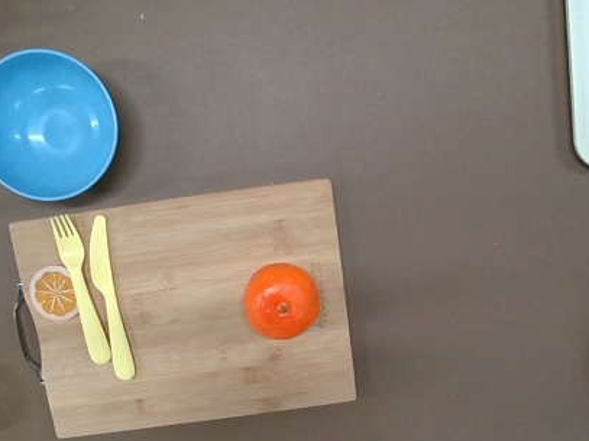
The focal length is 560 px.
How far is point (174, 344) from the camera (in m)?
0.588
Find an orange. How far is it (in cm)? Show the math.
Position in the image: (281, 295)
Edge pixels: (282, 263), (282, 339)
Span in the image = 339 - 263 = 76 px
Real span ≈ 7.2 cm
Depth = focal length * real span / span in the image = 560 * 7.2 / 76 = 53.1 cm
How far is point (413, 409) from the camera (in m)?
0.616
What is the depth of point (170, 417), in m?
0.602
